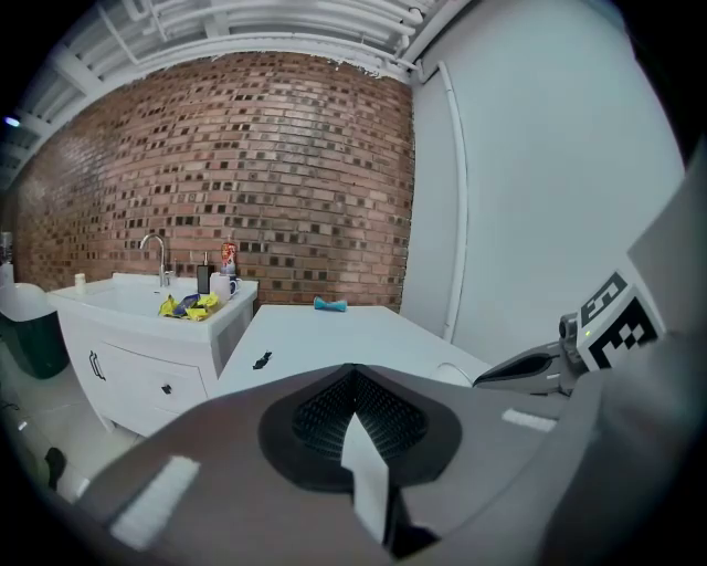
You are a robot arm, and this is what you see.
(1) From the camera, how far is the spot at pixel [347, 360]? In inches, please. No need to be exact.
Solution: 14in
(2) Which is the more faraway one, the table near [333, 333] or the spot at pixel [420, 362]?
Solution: the table near [333, 333]
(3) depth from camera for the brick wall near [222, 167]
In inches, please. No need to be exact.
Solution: 24in
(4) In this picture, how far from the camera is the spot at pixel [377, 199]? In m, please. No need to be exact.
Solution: 0.89m
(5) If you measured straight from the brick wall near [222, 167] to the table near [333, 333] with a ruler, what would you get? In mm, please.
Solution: 964mm
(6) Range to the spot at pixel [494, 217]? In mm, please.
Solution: 490mm
